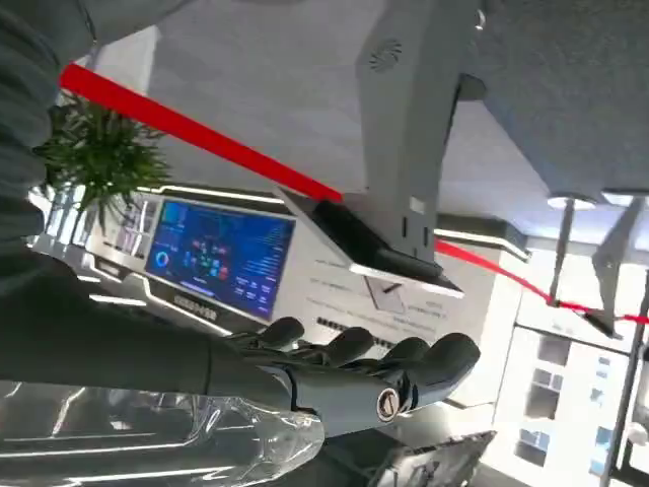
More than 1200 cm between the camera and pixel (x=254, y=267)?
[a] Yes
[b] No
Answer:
[b]
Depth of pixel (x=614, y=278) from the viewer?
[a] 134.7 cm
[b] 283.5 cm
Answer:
[b]
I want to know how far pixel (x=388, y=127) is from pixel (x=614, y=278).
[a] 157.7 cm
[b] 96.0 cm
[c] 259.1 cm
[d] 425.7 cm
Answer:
[c]
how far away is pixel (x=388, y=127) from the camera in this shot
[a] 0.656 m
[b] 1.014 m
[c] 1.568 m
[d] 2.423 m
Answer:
[b]
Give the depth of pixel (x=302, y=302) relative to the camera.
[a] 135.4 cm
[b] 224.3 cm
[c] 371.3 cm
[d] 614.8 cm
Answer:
[d]
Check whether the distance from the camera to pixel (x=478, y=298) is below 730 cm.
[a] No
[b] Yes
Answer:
[b]
